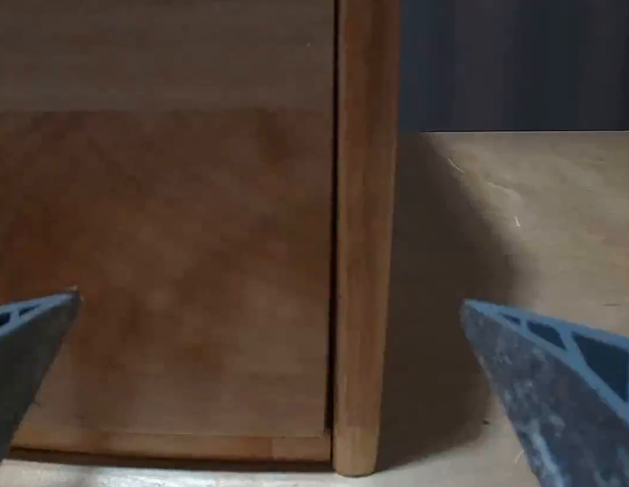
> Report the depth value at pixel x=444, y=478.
It's 182 mm away.
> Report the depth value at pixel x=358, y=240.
It's 143 mm away.
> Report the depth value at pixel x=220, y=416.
It's 170 mm away.
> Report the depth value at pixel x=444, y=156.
It's 442 mm away.
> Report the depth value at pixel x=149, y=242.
It's 142 mm away.
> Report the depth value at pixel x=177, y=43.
It's 119 mm away.
